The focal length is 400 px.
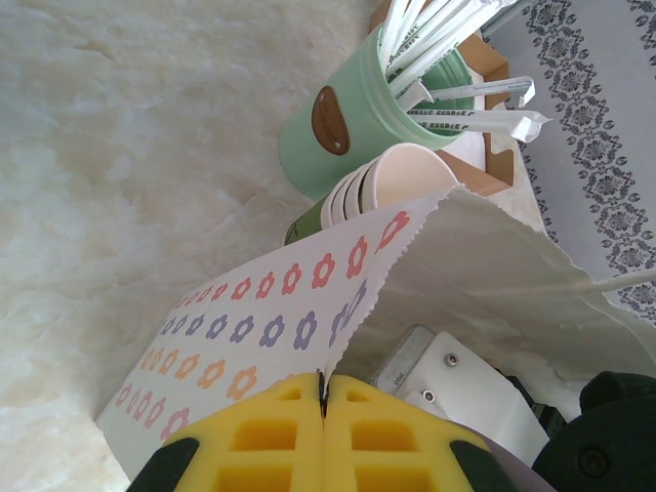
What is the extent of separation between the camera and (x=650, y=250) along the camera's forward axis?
603 mm

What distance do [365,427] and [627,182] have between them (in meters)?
0.722

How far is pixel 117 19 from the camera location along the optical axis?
347 mm

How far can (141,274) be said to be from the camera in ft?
1.031

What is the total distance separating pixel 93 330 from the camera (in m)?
0.289

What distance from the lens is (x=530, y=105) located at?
70.6 cm

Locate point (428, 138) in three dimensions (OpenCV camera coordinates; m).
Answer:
(0.079, -0.081, 0.295)

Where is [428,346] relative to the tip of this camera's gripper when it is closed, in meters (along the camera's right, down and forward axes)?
(0.044, 0.007, 0.075)

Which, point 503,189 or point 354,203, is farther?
point 503,189

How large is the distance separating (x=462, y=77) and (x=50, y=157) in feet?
1.091

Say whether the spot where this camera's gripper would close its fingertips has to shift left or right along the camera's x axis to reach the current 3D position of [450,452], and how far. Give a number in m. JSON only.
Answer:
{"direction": "right", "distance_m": 0.019}

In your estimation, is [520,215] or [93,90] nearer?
[93,90]

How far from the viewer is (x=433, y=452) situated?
2.41 inches

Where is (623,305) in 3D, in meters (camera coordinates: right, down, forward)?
(0.489, 0.091, 0.644)

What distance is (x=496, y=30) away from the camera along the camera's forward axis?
730 mm

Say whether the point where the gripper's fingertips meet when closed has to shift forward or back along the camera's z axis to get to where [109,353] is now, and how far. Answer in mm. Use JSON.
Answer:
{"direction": "forward", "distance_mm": 197}

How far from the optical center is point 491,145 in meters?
0.566

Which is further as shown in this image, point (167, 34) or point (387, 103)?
point (167, 34)

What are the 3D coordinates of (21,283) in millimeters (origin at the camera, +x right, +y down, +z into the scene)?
(-205, 23, 272)

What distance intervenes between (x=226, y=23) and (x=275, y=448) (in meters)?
0.434

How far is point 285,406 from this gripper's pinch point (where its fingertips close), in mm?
20

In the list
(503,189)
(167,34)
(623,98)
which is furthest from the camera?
(623,98)

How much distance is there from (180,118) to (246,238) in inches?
4.79

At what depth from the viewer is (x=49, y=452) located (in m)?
0.261

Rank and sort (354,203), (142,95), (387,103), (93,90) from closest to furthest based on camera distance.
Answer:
(354,203) < (387,103) < (93,90) < (142,95)

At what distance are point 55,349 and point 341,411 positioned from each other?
0.907 feet

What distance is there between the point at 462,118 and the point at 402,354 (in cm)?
21.7
